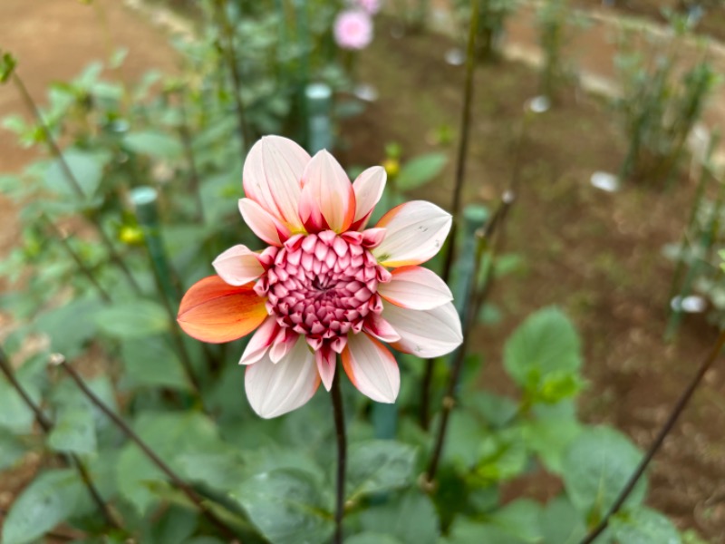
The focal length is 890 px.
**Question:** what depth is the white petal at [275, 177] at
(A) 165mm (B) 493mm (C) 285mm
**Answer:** C

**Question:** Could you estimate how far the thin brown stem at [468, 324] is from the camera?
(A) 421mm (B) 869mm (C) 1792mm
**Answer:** A

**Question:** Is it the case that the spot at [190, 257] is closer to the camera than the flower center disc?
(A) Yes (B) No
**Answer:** B

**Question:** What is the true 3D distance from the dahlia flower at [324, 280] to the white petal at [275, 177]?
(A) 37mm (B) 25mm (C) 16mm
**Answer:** A

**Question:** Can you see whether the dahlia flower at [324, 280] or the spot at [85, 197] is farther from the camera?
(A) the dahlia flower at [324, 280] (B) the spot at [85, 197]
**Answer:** B

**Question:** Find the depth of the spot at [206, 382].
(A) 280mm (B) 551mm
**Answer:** B

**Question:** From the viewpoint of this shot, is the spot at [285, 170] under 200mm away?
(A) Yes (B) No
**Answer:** B

